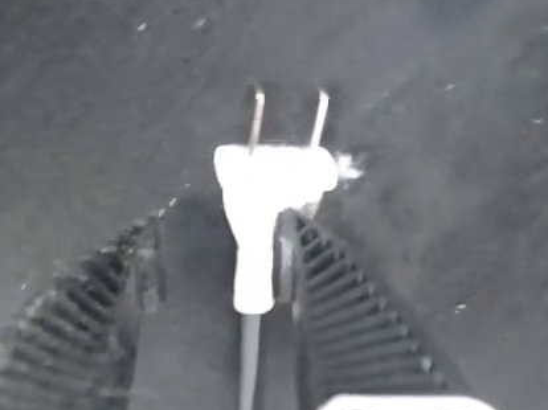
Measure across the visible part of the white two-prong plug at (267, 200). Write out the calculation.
Physical size ~ 2.0 cm
Edge pixels: (223, 206), (322, 193)
Size in the image = sqrt((322 - 223)**2 + (206 - 193)**2) = 100 px
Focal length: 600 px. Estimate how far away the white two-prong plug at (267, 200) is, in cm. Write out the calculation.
Distance = focal length * physical size / size in the image = 600 * 2.0 / 100 = 12.0 cm
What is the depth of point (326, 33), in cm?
11.0
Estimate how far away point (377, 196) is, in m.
0.123
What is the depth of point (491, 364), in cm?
13.9
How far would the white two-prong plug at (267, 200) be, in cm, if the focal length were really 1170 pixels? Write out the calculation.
Distance = focal length * physical size / size in the image = 1170 * 2.0 / 100 = 23.4 cm
